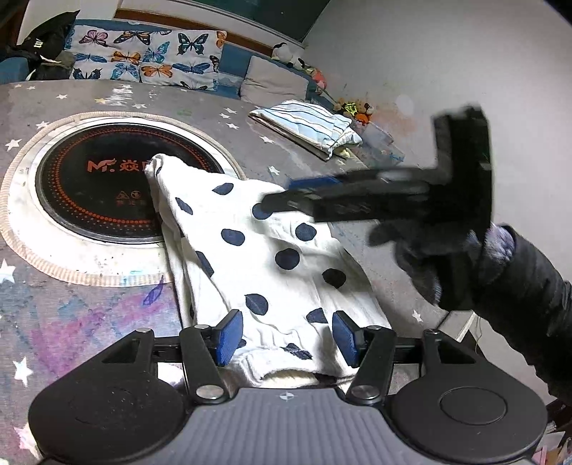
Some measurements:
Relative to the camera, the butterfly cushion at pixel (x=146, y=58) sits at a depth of 124 centimeters.
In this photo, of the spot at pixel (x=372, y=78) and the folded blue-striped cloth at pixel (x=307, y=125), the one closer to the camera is the folded blue-striped cloth at pixel (x=307, y=125).
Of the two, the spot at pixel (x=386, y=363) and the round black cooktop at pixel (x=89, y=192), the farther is the round black cooktop at pixel (x=89, y=192).
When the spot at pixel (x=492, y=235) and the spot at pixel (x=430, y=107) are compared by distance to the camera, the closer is the spot at pixel (x=492, y=235).
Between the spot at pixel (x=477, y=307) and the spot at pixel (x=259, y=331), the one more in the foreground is the spot at pixel (x=259, y=331).
